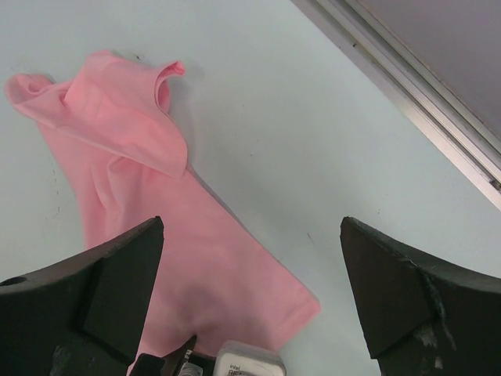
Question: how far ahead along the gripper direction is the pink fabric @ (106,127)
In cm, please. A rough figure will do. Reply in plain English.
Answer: The pink fabric @ (106,127) is 19 cm ahead.

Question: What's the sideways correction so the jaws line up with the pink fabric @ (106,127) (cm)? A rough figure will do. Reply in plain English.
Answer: Around 16 cm to the left.

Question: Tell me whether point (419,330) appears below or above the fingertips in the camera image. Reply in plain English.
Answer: Point (419,330) appears below the fingertips in the camera image.

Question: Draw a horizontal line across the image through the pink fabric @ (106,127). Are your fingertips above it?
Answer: No.

